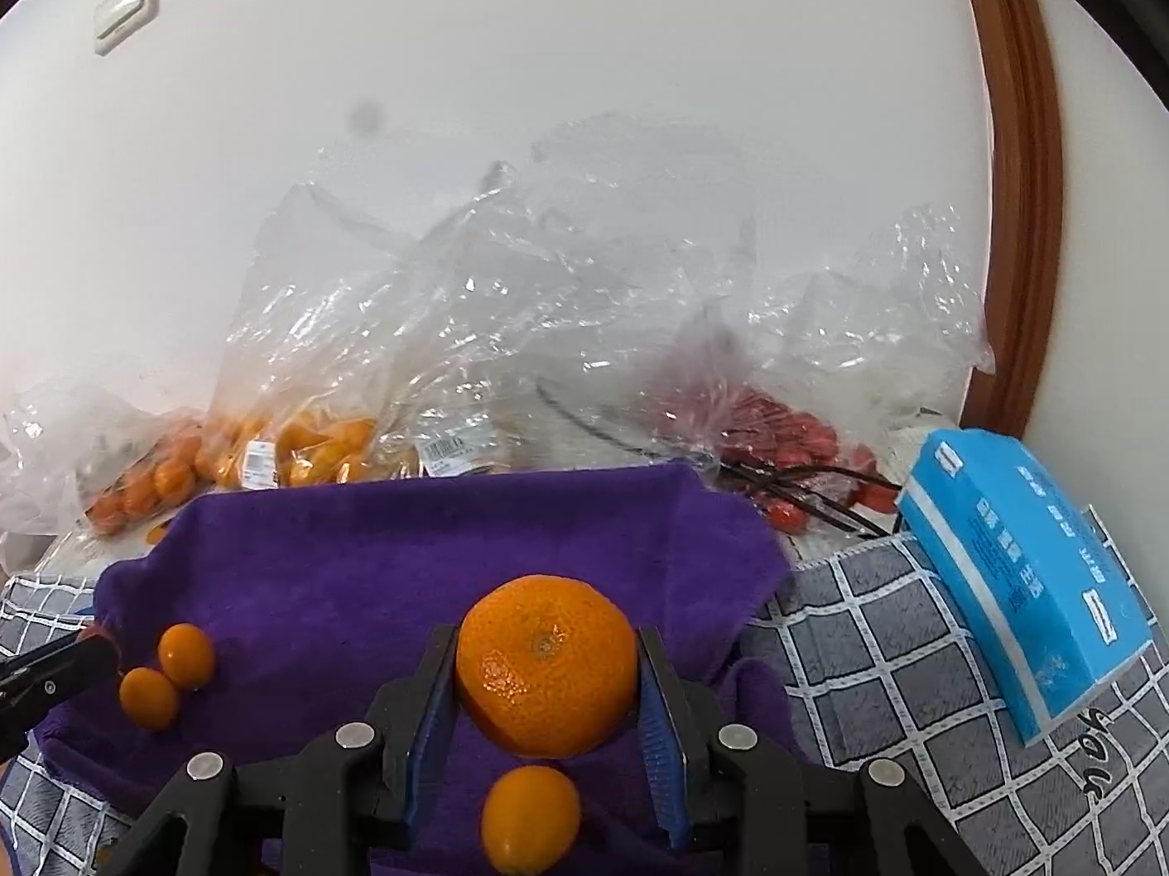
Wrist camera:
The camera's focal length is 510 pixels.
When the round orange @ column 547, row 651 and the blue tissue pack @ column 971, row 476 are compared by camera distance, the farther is the blue tissue pack.
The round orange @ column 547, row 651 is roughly 4 centimetres across.
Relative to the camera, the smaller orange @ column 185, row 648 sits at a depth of 20 centimetres.
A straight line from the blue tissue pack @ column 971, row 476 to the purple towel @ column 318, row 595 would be 34 centimetres long.
